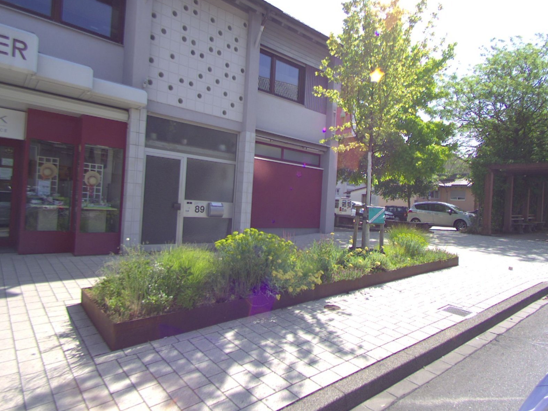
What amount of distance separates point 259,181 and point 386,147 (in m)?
7.59

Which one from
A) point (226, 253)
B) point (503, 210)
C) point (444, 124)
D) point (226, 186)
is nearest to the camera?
point (226, 253)

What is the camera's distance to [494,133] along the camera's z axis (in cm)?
1734

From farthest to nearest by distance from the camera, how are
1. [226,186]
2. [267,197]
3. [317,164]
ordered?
[317,164], [267,197], [226,186]

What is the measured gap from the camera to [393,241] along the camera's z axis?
664 cm

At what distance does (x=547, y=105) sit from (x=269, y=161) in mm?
15120

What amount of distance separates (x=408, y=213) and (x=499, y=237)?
22.8 ft

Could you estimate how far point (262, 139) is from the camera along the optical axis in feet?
32.5

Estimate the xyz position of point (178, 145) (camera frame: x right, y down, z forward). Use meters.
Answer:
(-2.14, -1.30, 7.84)

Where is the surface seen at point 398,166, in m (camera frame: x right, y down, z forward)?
(5.08, -1.52, 14.05)

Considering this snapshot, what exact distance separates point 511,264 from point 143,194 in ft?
27.5

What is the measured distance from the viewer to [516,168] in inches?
578

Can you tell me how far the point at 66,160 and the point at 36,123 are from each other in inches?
33.1

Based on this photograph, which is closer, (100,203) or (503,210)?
(100,203)

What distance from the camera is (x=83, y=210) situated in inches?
283

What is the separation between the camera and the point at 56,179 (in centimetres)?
675

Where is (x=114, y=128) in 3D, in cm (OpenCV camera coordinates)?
(-306, -142, 668)

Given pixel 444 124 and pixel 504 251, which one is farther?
pixel 444 124

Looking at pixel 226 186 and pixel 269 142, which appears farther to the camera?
pixel 269 142

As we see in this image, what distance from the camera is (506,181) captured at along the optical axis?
49.8ft

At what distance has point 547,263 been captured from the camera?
8.31 metres

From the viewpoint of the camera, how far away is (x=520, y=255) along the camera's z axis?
941 cm

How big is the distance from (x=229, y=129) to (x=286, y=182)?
9.39ft
